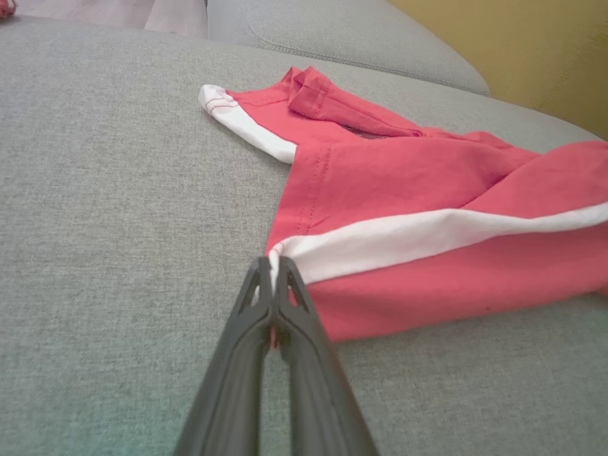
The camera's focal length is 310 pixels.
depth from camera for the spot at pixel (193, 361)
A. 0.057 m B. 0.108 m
B.

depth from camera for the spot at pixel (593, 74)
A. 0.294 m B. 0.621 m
B.

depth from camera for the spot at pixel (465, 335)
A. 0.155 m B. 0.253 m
A.

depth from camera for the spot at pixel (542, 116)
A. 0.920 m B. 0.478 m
B.

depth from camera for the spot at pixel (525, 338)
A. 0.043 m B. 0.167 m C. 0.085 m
B.

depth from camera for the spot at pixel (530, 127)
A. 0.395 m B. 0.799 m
A.

